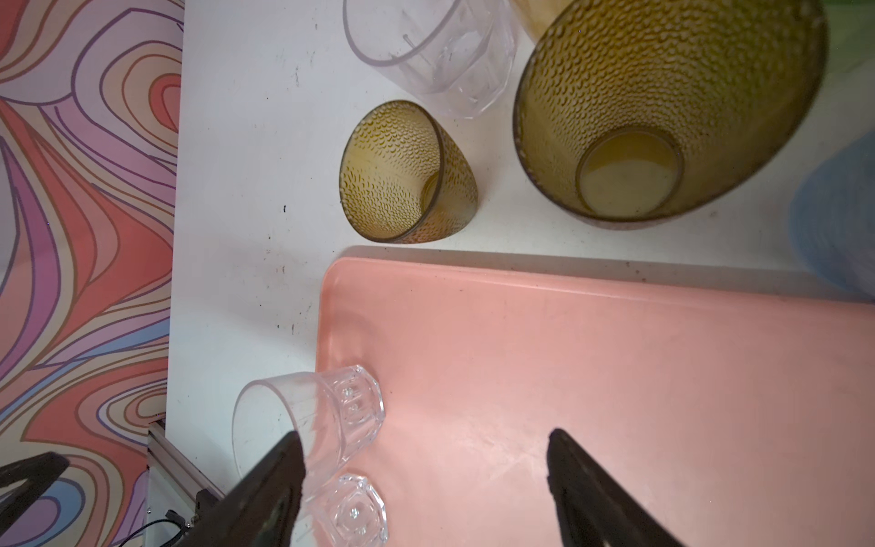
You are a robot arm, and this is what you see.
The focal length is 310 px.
Which way in the image, up or down, should the robot move the dimpled olive-brown tumbler near (x=612, y=130) to put it at the salmon-pink tray near (x=712, y=392)?
Answer: down
Going sideways, which direction moves the gripper toward the salmon-pink tray near (x=712, y=392): right or left?
Answer: right
Seen in this image, does the gripper lie left or right of the dimpled olive-brown tumbler near (x=612, y=130)?
Answer: left
